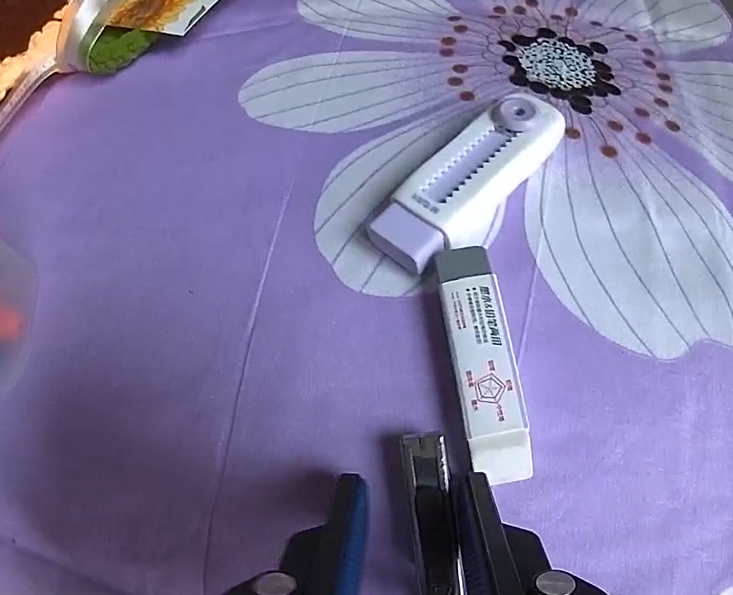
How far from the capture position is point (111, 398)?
154 millimetres

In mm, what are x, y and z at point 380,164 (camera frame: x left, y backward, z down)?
(-4, -177, -47)

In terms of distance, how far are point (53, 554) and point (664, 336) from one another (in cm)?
20.9

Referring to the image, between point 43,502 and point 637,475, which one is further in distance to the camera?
point 43,502

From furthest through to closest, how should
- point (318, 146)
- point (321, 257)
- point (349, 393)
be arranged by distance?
point (318, 146) > point (321, 257) > point (349, 393)

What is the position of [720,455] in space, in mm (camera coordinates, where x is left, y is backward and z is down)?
(-98, -111, 41)

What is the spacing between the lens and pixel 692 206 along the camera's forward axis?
0.148m

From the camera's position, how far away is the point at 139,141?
0.212m

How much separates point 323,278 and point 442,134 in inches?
2.76

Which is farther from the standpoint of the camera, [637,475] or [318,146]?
[318,146]

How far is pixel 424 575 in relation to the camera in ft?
0.363

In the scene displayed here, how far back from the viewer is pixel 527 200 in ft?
0.523

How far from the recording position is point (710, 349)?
12.5 cm

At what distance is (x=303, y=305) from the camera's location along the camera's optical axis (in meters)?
0.156

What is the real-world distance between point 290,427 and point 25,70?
0.927 feet

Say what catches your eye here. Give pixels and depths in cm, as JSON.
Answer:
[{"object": "correction tape", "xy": [469, 173], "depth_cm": 15.2}, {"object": "eraser", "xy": [485, 363], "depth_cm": 12.7}]

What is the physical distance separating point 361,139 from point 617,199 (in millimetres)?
94

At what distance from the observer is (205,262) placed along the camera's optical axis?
0.562ft
